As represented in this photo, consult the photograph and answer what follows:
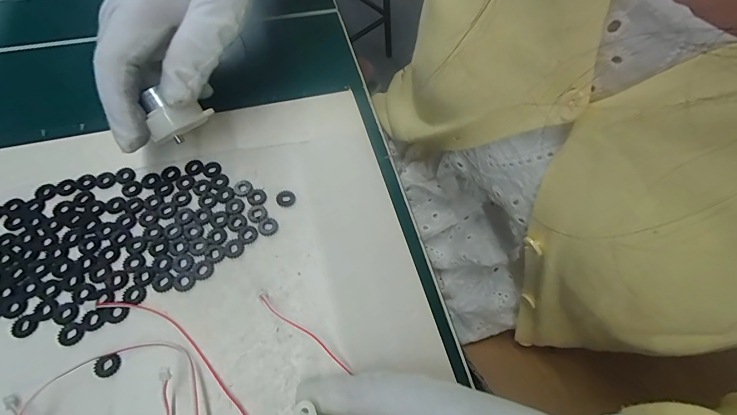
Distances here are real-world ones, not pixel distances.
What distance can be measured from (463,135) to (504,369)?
0.200 metres

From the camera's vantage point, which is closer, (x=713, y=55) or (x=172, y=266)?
(x=713, y=55)

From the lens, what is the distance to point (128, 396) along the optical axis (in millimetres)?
168

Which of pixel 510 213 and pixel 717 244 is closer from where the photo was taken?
pixel 717 244

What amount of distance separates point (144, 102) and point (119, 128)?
0.064ft

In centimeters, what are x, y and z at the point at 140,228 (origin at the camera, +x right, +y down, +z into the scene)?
(-12.6, 1.2, 20.7)

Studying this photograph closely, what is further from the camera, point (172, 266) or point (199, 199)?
point (199, 199)

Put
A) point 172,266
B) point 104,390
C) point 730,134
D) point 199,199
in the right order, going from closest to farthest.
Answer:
1. point 730,134
2. point 104,390
3. point 172,266
4. point 199,199

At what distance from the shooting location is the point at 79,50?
28.1cm

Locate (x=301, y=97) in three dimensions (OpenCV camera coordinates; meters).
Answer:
(-0.047, -0.078, 0.265)

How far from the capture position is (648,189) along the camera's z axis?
5.81 inches

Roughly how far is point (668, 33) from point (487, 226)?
0.198 m

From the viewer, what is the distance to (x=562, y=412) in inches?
10.50

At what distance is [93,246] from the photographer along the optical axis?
0.201 meters

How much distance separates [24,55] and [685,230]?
41.5 cm

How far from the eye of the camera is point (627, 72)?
0.498ft

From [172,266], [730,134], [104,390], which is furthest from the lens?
[172,266]

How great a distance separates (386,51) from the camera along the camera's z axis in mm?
1325

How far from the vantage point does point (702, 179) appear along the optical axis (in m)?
0.132

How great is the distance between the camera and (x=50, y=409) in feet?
0.540

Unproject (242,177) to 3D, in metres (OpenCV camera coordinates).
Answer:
(-0.076, -0.018, 0.226)

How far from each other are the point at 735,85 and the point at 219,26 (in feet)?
0.736

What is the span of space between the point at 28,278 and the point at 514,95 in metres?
0.261
